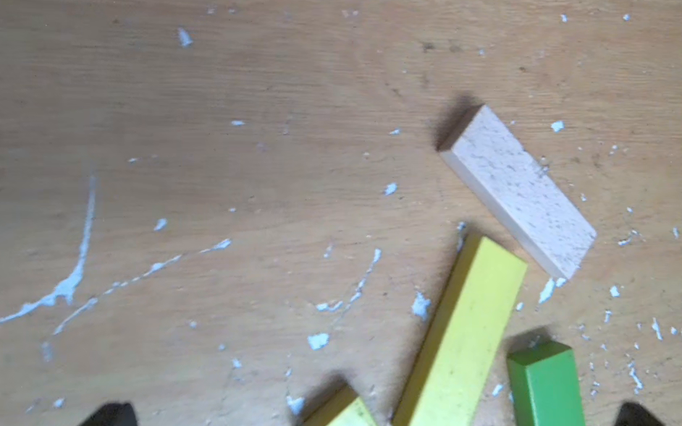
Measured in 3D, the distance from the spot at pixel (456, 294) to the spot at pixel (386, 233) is 4.1 centimetres.
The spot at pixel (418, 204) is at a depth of 23.1 centimetres.
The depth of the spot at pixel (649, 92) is 27.6 centimetres.
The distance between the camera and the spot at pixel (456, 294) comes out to 22.7 centimetres.
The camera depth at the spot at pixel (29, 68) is 17.8 centimetres.
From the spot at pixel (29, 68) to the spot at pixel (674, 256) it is 33.7 centimetres.
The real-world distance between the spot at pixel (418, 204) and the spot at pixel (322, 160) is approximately 5.1 centimetres.
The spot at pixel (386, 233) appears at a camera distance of 22.6 centimetres.
